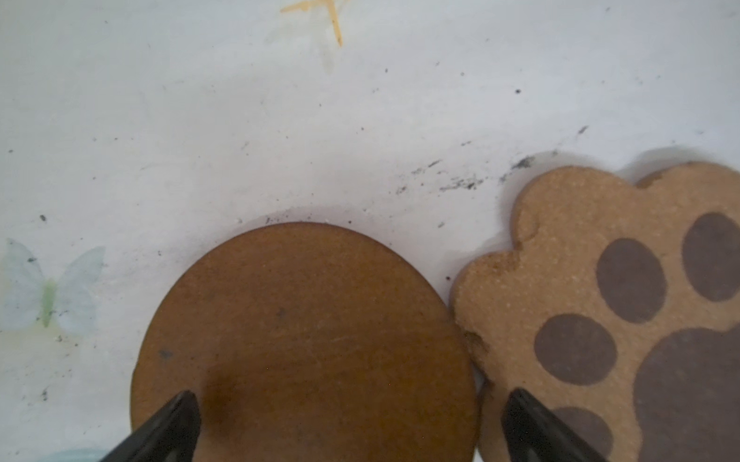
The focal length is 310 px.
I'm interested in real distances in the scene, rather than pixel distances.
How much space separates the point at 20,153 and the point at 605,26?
222 mm

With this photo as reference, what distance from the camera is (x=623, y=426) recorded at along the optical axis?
0.102 metres

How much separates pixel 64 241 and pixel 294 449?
0.111 m

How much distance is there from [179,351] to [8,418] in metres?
0.078

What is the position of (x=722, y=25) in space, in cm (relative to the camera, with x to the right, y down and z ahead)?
(11.9, -6.5, 11.4)

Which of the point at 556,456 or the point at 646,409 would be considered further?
the point at 646,409

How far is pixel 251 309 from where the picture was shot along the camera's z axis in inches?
3.96

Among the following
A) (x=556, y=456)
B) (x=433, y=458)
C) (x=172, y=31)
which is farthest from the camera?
(x=172, y=31)

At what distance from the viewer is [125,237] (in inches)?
4.44

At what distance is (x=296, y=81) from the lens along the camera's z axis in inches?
4.55

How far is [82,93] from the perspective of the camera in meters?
0.117

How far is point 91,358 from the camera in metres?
0.110

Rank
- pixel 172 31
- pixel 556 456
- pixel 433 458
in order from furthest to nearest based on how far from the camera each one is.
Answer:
1. pixel 172 31
2. pixel 433 458
3. pixel 556 456

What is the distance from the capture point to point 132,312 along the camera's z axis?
0.111 metres

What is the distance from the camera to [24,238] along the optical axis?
0.372 feet

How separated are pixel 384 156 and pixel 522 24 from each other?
6.6cm

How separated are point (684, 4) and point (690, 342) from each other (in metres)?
0.106

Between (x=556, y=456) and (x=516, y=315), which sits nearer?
(x=556, y=456)

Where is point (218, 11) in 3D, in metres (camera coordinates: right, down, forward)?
(-0.058, -0.079, 0.118)

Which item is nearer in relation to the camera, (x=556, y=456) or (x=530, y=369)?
(x=556, y=456)

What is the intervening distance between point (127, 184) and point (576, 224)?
0.524 feet

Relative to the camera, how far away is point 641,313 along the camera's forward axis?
0.342 ft

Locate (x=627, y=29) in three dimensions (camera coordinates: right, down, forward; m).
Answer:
(0.089, -0.066, 0.115)
